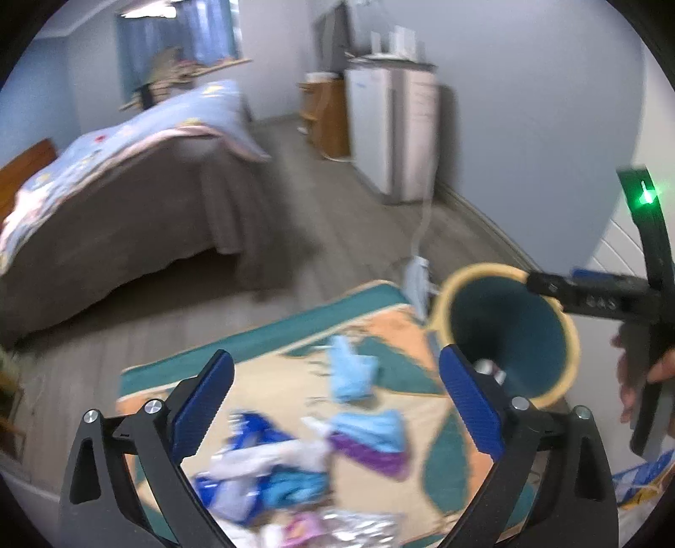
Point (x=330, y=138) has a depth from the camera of 1.378 metres.
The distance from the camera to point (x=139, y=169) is 0.484 metres.
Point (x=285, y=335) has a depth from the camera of 0.360 metres.
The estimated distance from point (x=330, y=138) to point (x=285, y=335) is 1.366 metres.
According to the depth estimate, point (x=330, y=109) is 1.235 metres from the camera.
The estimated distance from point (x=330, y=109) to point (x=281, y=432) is 1.492 metres.
